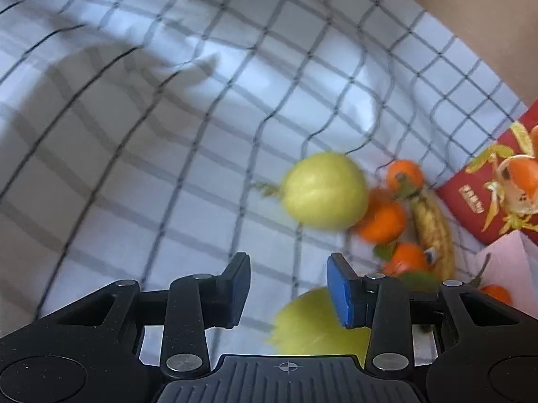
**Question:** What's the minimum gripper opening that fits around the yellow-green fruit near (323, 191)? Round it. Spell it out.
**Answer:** six centimetres

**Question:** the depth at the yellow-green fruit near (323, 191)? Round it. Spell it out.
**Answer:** twenty-three centimetres

